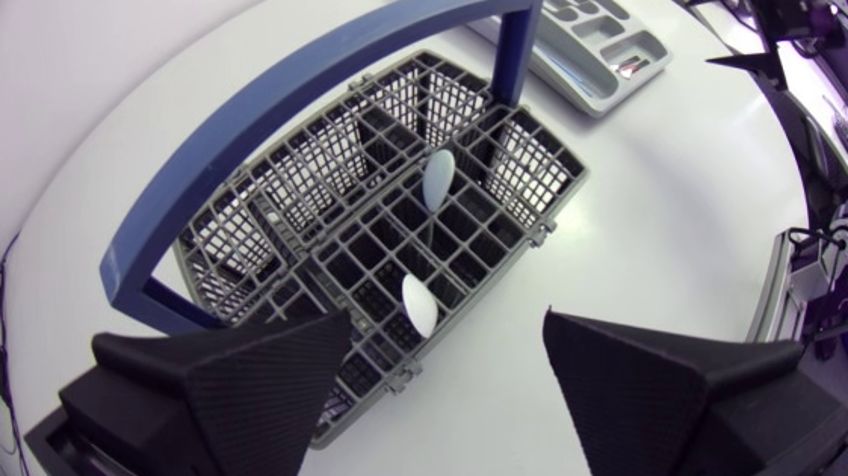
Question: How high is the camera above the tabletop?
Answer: The camera is 278 millimeters above the tabletop.

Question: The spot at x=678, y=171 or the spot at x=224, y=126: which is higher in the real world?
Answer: The one that's higher is the spot at x=224, y=126.

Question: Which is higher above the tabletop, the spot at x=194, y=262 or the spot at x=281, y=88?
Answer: Of the spot at x=194, y=262 and the spot at x=281, y=88, the spot at x=281, y=88 is higher.

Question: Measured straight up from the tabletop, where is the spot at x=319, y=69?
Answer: Measured up from the tabletop, the spot at x=319, y=69 is at 217 millimeters.

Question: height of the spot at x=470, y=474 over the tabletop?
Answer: Relative to the tabletop, the height of the spot at x=470, y=474 is 0 millimeters.

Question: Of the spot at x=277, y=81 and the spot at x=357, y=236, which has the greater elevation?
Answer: The one that's higher is the spot at x=277, y=81.

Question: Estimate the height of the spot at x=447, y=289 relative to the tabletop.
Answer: Measured up from the tabletop, the spot at x=447, y=289 is at 114 millimeters.

